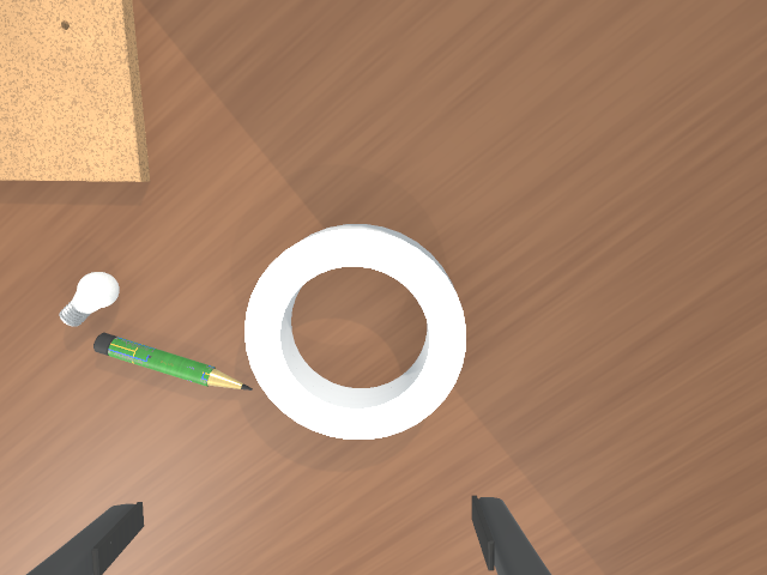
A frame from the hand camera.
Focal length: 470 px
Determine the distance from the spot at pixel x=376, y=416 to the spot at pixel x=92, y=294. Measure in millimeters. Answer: 161mm
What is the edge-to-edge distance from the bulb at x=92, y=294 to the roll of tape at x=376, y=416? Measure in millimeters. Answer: 75mm
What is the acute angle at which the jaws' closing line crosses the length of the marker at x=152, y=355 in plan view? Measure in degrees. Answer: 19 degrees
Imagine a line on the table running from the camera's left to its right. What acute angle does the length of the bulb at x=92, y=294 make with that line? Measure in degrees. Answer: 42 degrees
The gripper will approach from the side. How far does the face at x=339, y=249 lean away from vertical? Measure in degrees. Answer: 90 degrees
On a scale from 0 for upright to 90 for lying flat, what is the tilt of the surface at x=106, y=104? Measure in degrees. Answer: 90 degrees
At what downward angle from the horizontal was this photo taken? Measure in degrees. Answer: 77 degrees
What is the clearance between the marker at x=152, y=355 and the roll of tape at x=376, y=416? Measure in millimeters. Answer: 14mm
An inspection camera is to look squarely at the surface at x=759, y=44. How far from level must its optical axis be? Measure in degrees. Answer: 90 degrees
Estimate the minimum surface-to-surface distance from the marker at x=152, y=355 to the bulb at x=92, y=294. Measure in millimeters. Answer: 10mm
